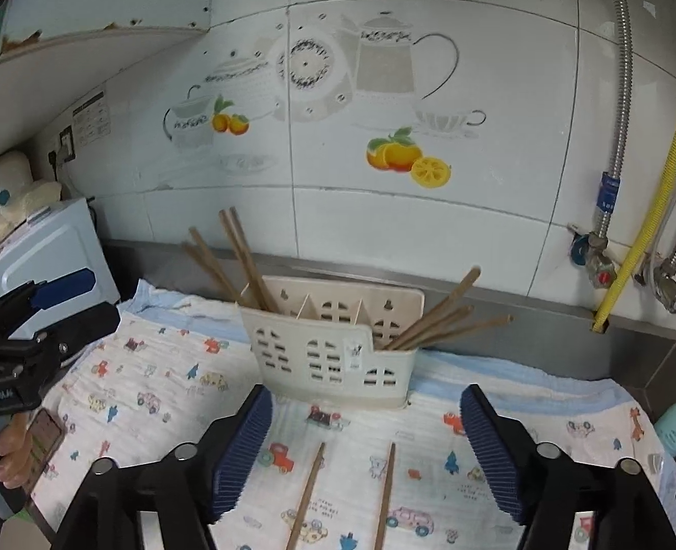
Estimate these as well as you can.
- Find the distance between the surface at column 372, row 95 and the surface at column 299, row 91.
- Roughly 9.0 cm.
- I wonder if the surface at column 339, row 483 is further away from the camera than the surface at column 130, row 280. (Y/N)
- N.
- The surface at column 188, row 205 is less than 100 cm from camera, true? (Y/N)
- Y.
- Tell me how far it is between the surface at column 188, row 205 and the surface at column 584, row 147.
- Somewhere around 57.6 cm.
- What's the camera's distance to the surface at column 372, row 95?
- Depth: 31.5 cm.
- i need the depth for the surface at column 573, row 299
- The surface at column 573, row 299 sits about 34.3 cm away.
- Could you check which is nearer to the camera, the surface at column 584, row 147 or the surface at column 299, row 91?
- Pretty sure it's the surface at column 584, row 147.
